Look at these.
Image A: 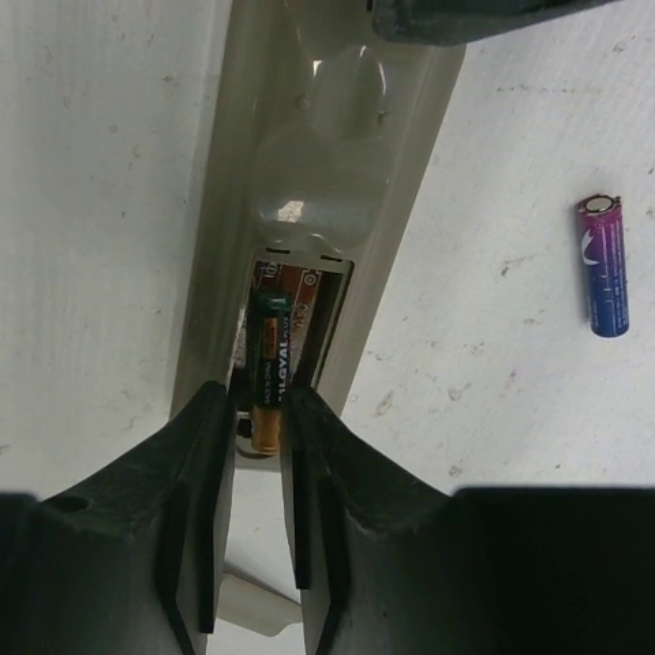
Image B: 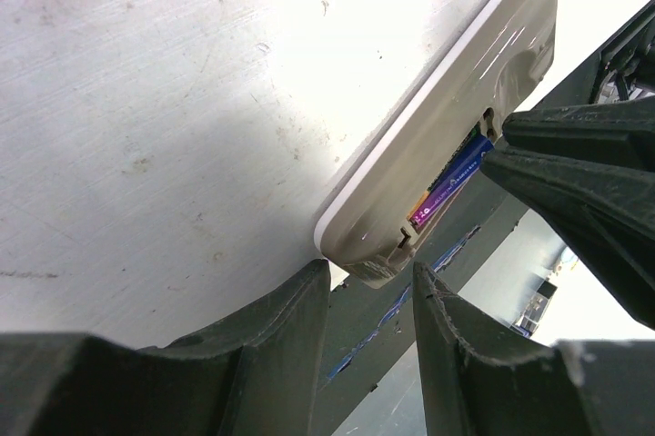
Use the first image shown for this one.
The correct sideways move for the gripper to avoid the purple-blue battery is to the left.
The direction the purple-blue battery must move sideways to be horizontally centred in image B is left.
